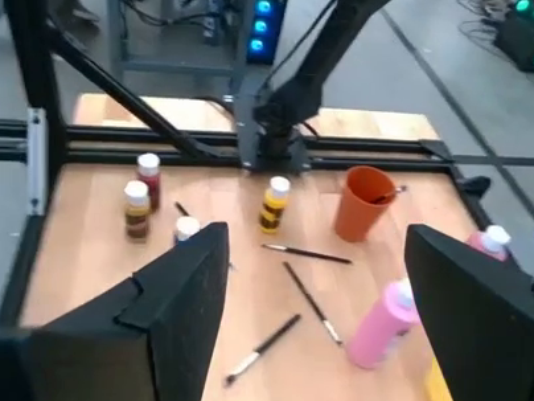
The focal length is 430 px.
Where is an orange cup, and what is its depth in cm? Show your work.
Location: (368, 180)
Opposite edges: (356, 240), (375, 169)
Size in the image = sqrt((375 - 356)^2 + (240 - 169)^2) = 73 px
Actual size: about 11.8 cm
Depth = focal length * actual size / size in the image = 430 * 11.8 / 73 = 69.5 cm
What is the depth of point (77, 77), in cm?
218.0
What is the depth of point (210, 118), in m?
0.850
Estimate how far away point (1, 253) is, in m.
1.443
